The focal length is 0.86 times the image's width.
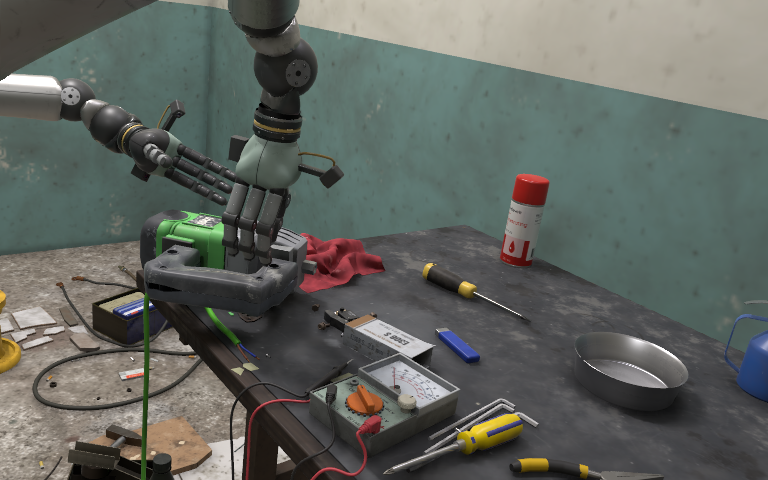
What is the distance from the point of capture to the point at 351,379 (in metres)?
0.787

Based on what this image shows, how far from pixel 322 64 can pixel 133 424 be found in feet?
4.026

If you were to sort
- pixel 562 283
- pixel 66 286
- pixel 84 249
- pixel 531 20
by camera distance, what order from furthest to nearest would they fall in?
pixel 84 249 > pixel 66 286 > pixel 531 20 > pixel 562 283

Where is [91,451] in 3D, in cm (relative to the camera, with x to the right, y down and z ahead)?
(-61.9, 44.7, 140.9)

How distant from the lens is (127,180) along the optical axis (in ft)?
9.129

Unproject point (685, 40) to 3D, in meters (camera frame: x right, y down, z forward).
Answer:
(0.563, -0.373, 1.244)

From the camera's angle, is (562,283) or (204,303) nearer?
(204,303)

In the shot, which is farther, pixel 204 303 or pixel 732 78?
pixel 732 78

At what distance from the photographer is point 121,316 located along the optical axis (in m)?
2.063

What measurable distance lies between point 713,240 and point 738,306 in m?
0.128

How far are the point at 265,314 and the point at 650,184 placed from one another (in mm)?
816

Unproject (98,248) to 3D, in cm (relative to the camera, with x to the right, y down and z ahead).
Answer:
(-118.5, 3.5, 276.5)

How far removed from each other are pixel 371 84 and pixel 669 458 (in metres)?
1.457

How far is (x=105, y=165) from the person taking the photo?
106.53 inches

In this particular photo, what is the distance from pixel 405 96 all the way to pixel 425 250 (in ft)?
2.252

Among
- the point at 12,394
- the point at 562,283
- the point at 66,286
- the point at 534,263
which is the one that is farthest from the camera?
the point at 66,286

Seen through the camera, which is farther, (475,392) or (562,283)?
(562,283)

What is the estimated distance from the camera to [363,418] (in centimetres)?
72.2

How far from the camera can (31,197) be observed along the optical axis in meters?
2.574

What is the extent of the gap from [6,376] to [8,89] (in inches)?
41.69

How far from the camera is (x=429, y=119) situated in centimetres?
180.7

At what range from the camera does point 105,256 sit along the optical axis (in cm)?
269.8

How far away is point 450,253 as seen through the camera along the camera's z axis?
133.7 centimetres
